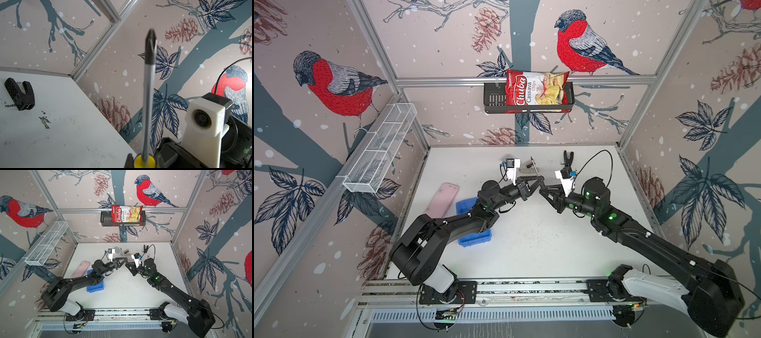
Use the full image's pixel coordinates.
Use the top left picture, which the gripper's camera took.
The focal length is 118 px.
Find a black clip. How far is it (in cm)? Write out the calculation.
Position in the image: (20, 93)
Edges: (16, 82), (30, 109)
Size in pixels = √((30 - 16)² + (109 - 82)²) = 30 px
Real size ≈ 8.9 cm
Depth = focal length × real size / size in pixels = 118 × 8.9 / 30 = 35.0 cm
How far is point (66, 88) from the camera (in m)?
0.574
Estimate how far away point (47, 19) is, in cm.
43.7
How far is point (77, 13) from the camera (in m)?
0.501
